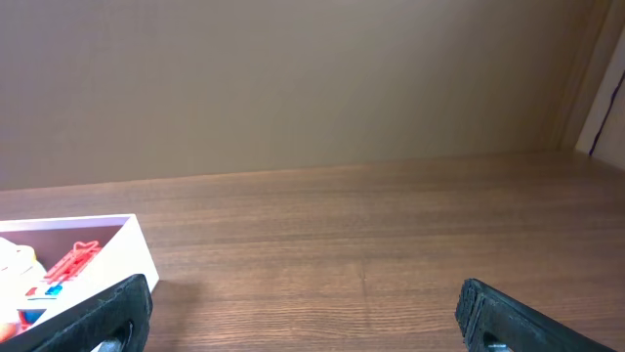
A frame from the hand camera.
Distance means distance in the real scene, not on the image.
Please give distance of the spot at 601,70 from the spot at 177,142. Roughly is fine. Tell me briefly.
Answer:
Just about 786 millimetres.
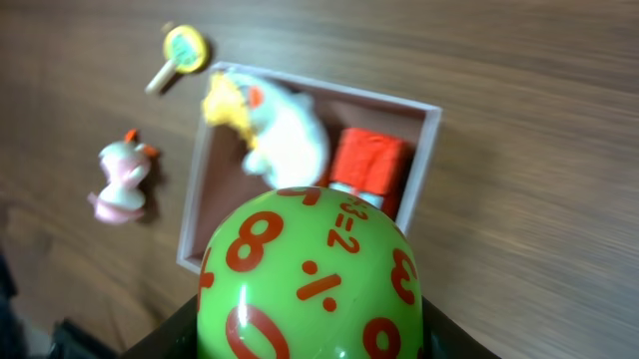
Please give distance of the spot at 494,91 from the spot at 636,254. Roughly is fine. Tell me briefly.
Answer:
Just about 172 millimetres.
